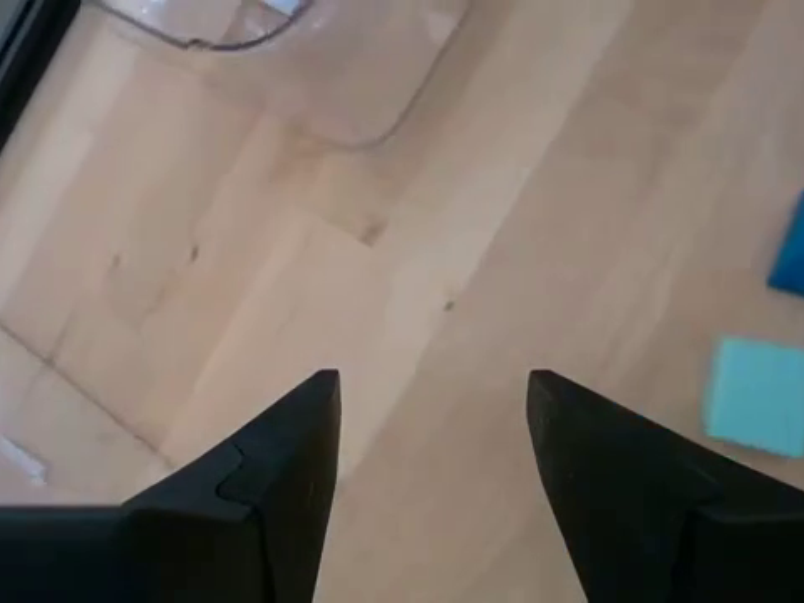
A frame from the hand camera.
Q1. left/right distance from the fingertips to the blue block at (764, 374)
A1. About 123 mm right.

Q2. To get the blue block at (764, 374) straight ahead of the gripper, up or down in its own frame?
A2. It's down in the gripper's frame.

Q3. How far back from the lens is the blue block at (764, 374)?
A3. About 186 mm.

